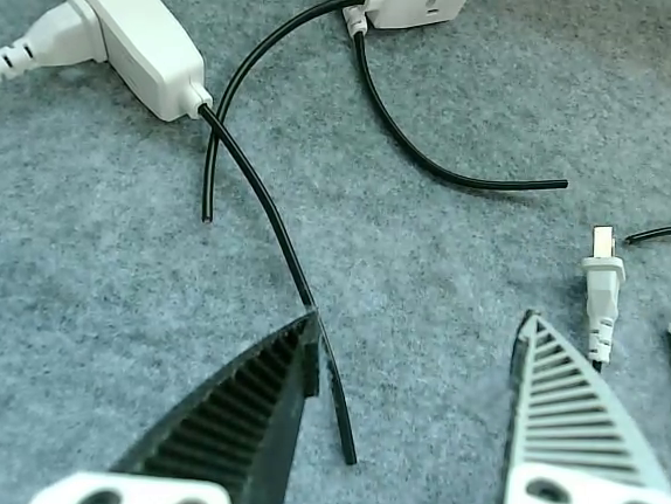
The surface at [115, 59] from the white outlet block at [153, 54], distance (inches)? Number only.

0.9

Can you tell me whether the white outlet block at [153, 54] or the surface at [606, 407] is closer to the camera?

surface at [606, 407]

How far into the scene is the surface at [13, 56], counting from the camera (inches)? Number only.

6.8

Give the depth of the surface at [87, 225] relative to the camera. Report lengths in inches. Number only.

7.0

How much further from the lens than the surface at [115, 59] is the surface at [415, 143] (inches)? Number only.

1.5

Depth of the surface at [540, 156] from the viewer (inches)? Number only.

9.5

